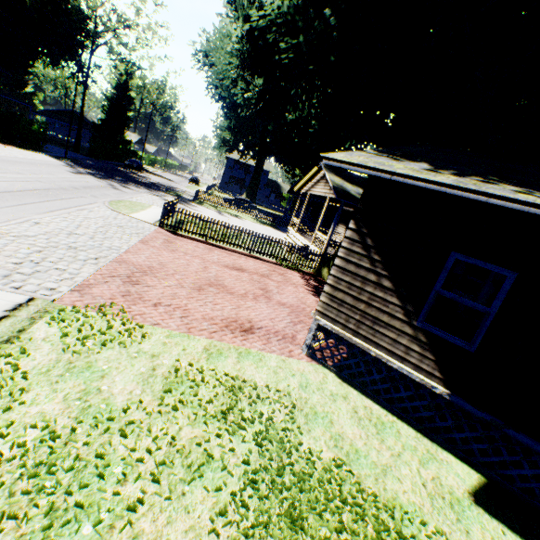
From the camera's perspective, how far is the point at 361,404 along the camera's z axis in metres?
6.39

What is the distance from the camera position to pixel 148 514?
3.12m

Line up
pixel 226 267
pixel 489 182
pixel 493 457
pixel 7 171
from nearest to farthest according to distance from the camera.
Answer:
pixel 489 182 < pixel 493 457 < pixel 226 267 < pixel 7 171

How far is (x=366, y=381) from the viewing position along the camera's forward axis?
290 inches

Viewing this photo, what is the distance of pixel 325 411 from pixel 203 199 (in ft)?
120

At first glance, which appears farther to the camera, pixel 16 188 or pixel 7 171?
pixel 7 171

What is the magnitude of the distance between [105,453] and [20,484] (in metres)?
0.79

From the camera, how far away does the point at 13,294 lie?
565 cm

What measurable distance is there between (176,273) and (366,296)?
245 inches

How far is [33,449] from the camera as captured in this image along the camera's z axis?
3249 mm

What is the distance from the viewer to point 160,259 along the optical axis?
35.1ft

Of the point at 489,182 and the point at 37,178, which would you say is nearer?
the point at 489,182

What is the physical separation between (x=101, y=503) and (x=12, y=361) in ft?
8.65

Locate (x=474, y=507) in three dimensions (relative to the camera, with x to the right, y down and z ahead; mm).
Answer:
(3157, 3681, 4777)

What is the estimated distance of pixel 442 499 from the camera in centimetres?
471

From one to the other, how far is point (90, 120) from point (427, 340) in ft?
275

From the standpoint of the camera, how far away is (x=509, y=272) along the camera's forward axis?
5.27 metres

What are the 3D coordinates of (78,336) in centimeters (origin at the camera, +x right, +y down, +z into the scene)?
(-349, 120, 530)

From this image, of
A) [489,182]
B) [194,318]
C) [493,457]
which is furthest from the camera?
[194,318]

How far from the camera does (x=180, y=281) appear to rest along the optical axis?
935 cm

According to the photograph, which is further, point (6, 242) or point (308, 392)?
point (6, 242)

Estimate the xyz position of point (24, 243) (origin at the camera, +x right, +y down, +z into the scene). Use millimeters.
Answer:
(-6803, -735, 7986)

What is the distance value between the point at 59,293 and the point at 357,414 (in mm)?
6778
